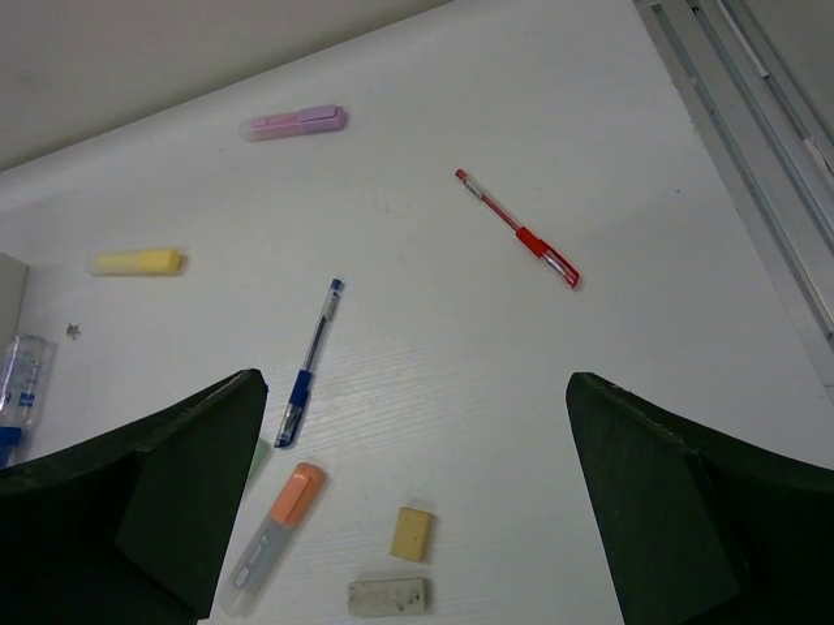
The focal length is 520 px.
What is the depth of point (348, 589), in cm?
35.2
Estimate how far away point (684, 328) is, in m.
0.36
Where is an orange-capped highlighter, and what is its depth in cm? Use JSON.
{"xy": [239, 593], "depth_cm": 37.9}
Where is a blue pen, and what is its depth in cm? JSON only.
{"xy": [300, 396], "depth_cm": 41.7}
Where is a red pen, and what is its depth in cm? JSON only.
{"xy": [542, 250], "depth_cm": 40.3}
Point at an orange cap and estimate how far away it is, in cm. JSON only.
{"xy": [305, 482], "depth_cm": 38.1}
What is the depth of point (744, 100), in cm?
42.5
